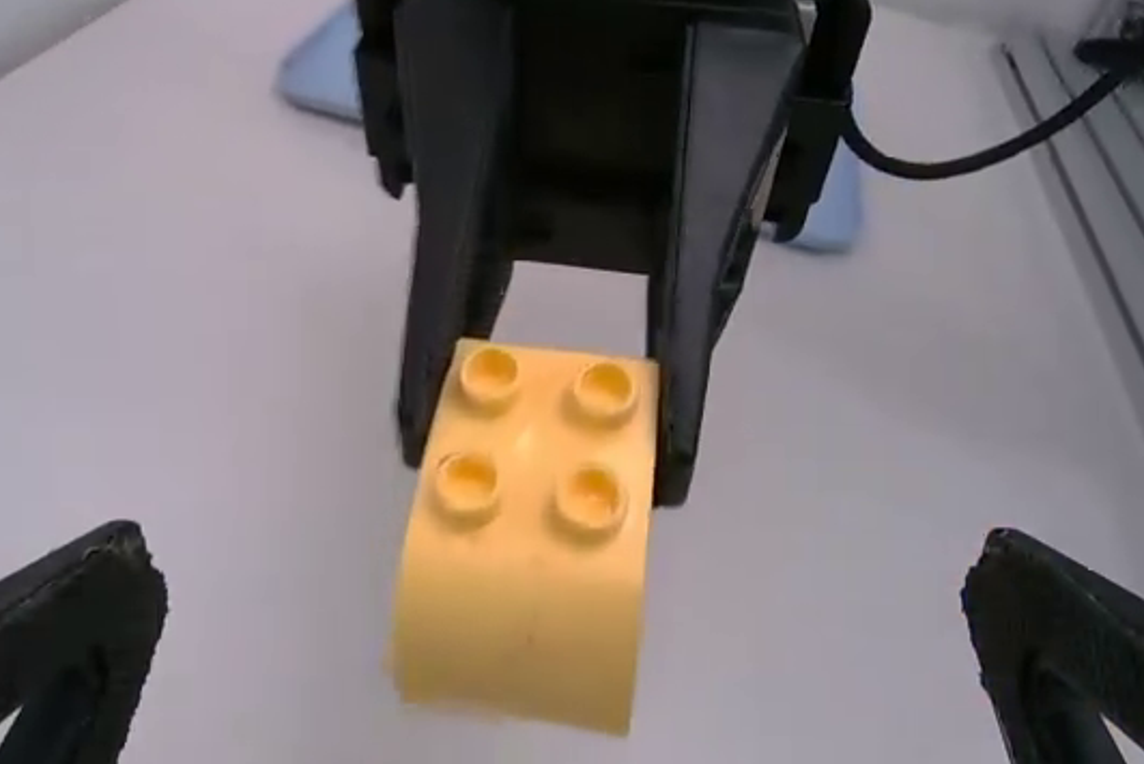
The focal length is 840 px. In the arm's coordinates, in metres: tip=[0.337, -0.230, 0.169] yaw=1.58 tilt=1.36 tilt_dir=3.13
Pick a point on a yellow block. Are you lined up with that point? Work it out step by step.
Yellow block: pixel (527, 543)
Where the gripper would land if lowered vertically: (551, 617)
Offset right in the picture ≈ -0.004 m
Offset up in the picture ≈ 0.008 m
Picture right, in the arm's axes = (cos(yaw), sin(yaw)) = (cos(1.58), sin(1.58)) = (-0.009, 1.000)
Picture up, in the arm's axes = (-sin(yaw), cos(yaw)) = (-1.000, -0.009)
Move = offset right × picture right + offset up × picture up = -0.004 × (-0.009, 1.000) + 0.008 × (-1.000, -0.009) = (-0.008, -0.004) m
Goal = tip + move = (0.337, -0.230) + (-0.008, -0.004) = (0.329, -0.234) m
Length of the move = √((-0.008)² + (-0.004)²) = 0.009 m
Lined up (within 0.02 m)? 0.009 < 0.02, so yes
